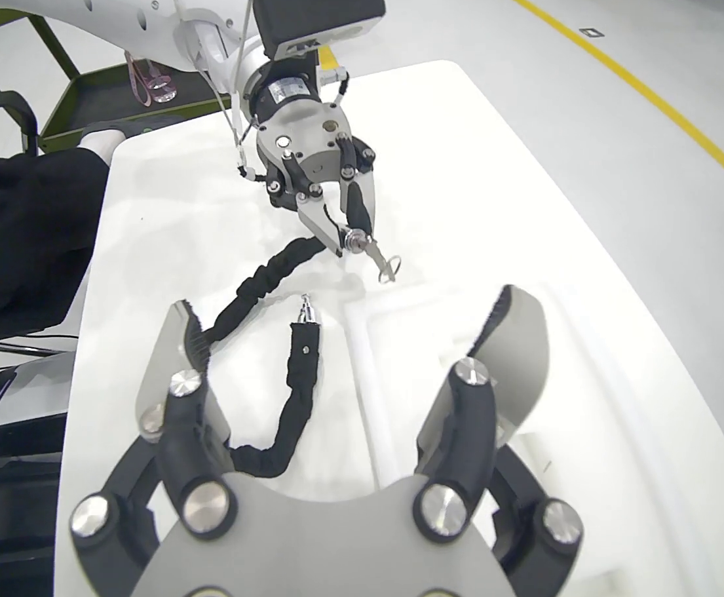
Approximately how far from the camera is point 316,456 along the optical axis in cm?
27.1

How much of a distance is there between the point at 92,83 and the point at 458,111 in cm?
116.1

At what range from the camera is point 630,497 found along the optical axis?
0.716 ft

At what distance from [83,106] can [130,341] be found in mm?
1016

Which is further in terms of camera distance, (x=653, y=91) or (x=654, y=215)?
(x=653, y=91)

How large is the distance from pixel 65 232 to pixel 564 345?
629 millimetres

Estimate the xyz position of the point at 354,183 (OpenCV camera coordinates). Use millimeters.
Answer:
(-7, -84, 228)

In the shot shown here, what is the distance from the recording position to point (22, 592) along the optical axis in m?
0.392

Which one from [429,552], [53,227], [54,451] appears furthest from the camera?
[54,451]

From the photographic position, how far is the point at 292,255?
32.1 centimetres

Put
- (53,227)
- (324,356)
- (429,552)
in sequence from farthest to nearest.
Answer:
(53,227) > (324,356) > (429,552)

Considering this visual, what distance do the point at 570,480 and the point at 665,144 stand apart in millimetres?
1802

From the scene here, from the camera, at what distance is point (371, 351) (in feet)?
0.883

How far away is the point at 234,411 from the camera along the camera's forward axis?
29.0cm

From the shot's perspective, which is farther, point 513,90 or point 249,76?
point 513,90

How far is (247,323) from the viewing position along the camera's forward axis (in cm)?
32.9

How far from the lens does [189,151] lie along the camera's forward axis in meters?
0.459

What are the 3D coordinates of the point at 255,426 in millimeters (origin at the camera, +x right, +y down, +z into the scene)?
(-101, 120, 283)

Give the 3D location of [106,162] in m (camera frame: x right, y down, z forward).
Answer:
(-0.452, -0.239, 0.499)

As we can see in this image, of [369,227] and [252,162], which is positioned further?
[252,162]

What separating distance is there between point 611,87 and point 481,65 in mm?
659

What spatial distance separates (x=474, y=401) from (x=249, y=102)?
290 millimetres

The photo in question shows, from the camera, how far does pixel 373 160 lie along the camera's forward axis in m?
0.243
